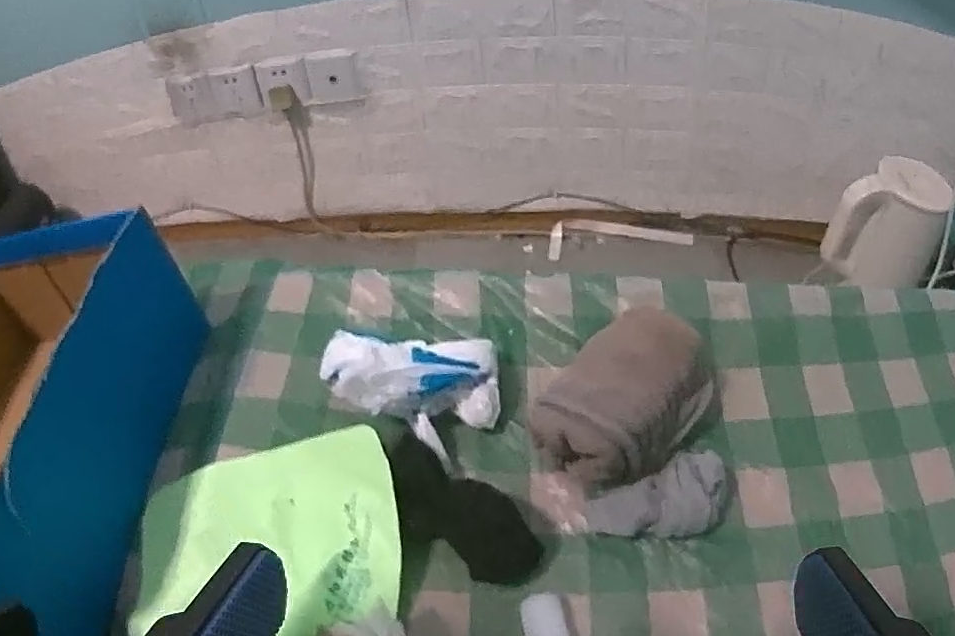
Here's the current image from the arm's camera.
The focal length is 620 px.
the grey rag near (x=684, y=497) real-world length	6.6 centimeters.
the kettle near (x=884, y=235)/the green cloth near (x=317, y=501) closer to camera	The green cloth.
the grey rag near (x=684, y=497) z-depth	30.2 centimeters.
